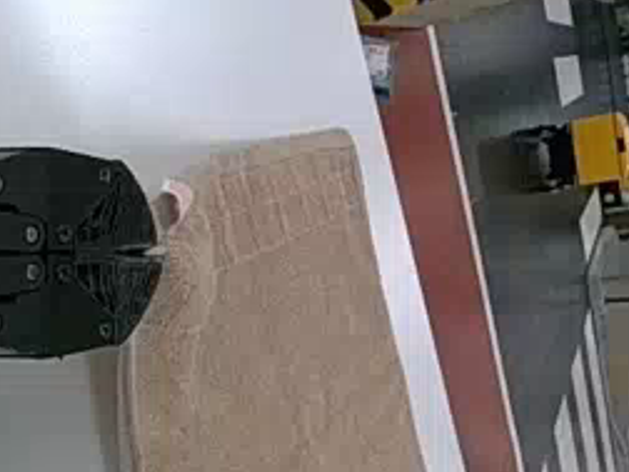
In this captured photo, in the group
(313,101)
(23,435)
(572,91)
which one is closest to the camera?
(23,435)

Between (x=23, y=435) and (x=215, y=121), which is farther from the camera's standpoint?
(x=215, y=121)

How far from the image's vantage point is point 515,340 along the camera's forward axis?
3.612 m

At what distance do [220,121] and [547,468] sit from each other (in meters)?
4.396

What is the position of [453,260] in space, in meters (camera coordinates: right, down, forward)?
(0.732, 0.132, 2.817)

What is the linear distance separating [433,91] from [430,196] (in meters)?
0.605

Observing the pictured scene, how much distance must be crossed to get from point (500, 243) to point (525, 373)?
96.2 centimetres

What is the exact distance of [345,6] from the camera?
521 mm

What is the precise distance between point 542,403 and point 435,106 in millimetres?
2561

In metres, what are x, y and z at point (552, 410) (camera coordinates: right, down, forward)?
(1.938, 1.421, 4.246)

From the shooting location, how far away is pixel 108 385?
301 mm

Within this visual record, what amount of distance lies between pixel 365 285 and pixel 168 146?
0.209 m

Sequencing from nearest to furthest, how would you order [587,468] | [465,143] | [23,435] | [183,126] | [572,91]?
[23,435] < [183,126] < [465,143] < [587,468] < [572,91]

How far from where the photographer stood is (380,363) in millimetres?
475

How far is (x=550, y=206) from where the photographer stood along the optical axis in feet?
16.304

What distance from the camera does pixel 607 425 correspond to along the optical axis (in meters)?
6.058

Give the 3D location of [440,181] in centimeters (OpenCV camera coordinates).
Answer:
(65.5, -28.4, 278.5)

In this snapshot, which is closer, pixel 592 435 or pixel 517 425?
pixel 517 425

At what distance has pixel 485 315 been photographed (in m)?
3.148

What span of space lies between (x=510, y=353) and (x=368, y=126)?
331.2cm

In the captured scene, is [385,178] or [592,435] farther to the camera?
[592,435]

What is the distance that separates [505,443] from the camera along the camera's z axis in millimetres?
3215

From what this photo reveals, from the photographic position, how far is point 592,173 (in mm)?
4270
